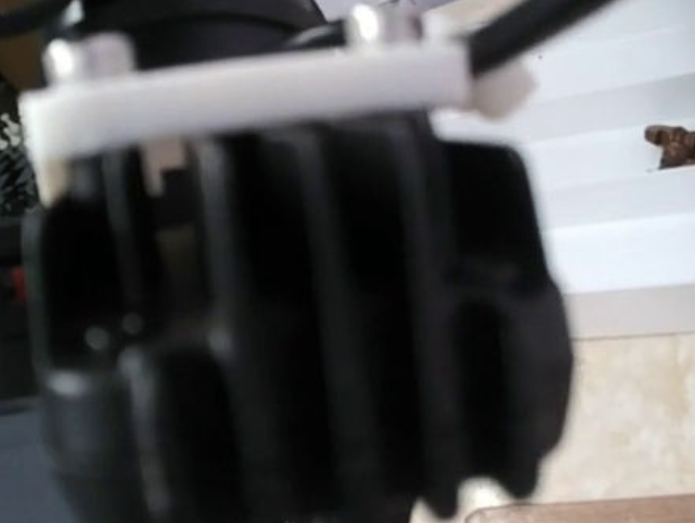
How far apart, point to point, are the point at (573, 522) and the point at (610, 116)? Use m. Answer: Roughly 0.268 m
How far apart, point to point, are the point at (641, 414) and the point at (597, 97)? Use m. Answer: Roughly 0.209 m
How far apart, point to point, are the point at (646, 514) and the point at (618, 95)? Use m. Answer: Roughly 0.266 m
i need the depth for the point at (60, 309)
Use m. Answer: Roughly 0.047 m
